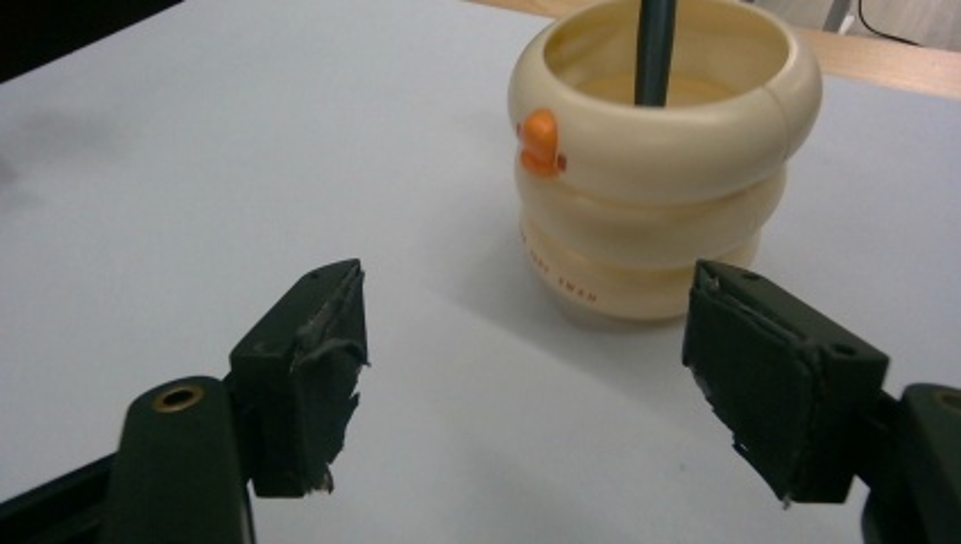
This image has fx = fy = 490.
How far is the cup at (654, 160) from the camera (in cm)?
14.9
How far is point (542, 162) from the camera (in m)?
0.160
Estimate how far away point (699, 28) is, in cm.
19.1
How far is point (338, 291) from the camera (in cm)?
8.7
